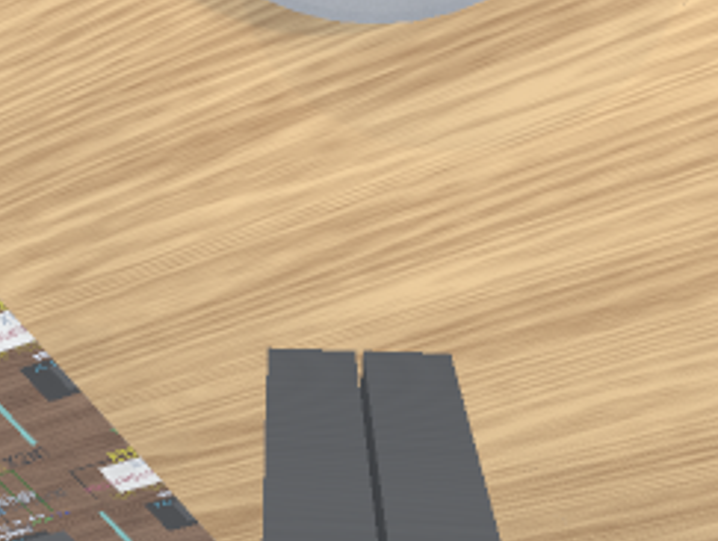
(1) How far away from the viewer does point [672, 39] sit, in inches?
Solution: 11.8 in
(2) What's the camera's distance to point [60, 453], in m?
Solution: 1.734 m
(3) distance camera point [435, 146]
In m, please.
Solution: 0.327 m
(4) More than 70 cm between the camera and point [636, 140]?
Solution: nope
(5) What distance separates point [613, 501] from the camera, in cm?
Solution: 43.8 cm
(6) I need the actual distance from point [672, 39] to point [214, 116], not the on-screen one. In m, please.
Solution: 0.131 m
